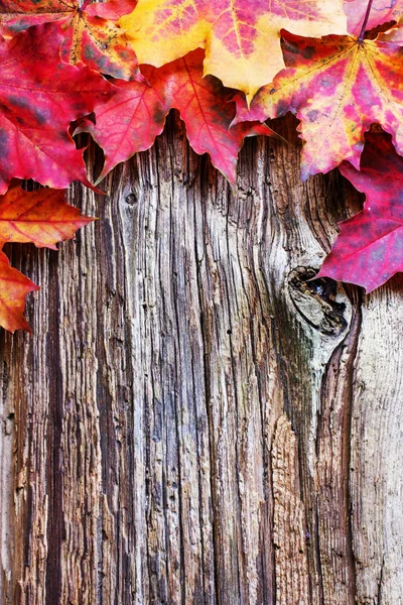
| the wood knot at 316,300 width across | 0.9 in |
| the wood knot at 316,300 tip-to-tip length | 1.6 in |
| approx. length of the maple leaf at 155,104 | 3.7 in |
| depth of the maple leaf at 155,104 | 16.1 in |
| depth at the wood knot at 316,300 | 16.2 in |
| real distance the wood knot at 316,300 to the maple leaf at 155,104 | 5.0 in |
